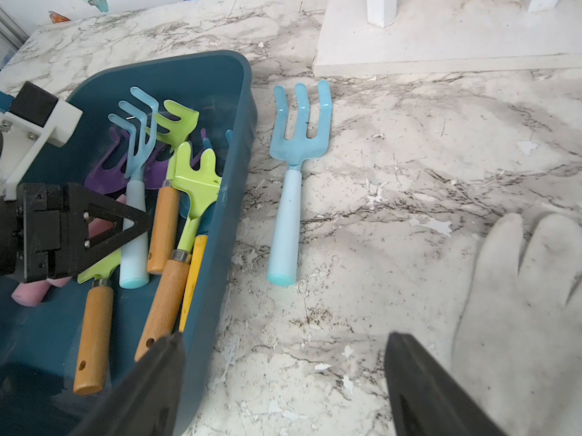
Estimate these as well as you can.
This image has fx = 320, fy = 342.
After going 200 mm forward, am I still short of the white glove?
Answer: no
Determine the axial distance between the fingertips and the green heads.
Answer: 277 mm
How much left-right adjustment before the fingers are lined up with the green heads?
Answer: 103 mm to the left
